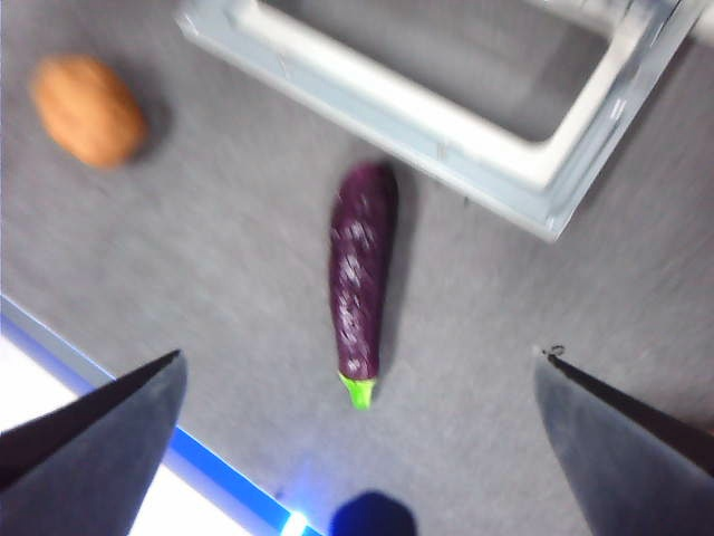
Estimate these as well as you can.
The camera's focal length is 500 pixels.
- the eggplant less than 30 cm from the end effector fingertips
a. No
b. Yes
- b. Yes
